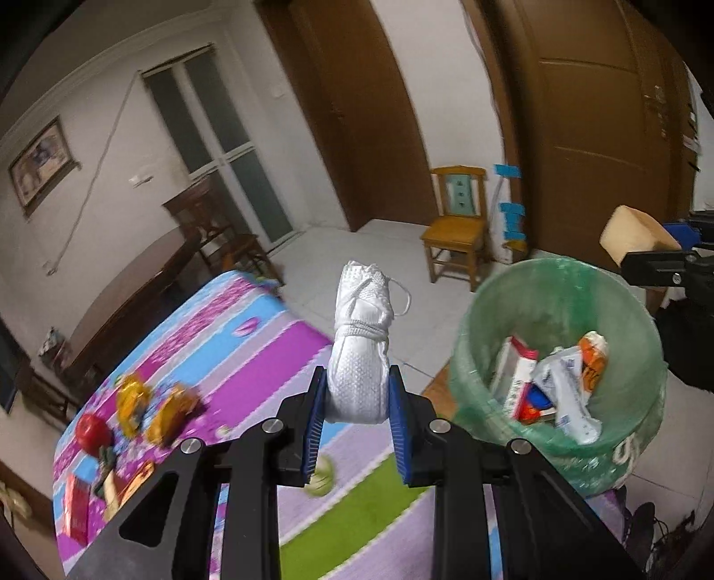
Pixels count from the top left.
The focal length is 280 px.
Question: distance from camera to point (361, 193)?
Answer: 1.900 m.

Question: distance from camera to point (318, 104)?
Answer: 1.431 m.

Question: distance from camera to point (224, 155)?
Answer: 1.722 m.

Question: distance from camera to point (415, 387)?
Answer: 0.940 m.

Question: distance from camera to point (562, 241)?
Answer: 1.048 m.

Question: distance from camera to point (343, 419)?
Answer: 0.103 m.

